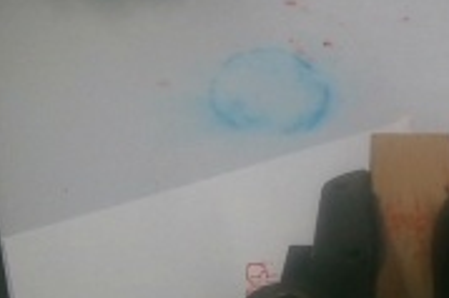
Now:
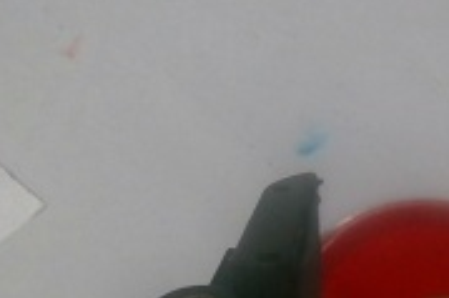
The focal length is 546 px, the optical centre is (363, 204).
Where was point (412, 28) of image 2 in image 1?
out of view
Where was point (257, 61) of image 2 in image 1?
out of view
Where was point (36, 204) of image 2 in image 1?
out of view
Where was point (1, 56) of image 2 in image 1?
out of view
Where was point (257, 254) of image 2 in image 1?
on the gripper
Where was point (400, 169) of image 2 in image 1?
out of view
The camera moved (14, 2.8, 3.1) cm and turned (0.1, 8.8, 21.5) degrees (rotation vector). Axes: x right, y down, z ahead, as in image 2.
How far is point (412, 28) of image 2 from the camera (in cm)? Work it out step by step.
Same point in image 1: out of view, so can't triangulate
Estimated depth ≈ 21.1 cm
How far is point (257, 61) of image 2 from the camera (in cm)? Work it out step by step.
Same point in image 1: out of view, so can't triangulate
Estimated depth ≈ 19.7 cm
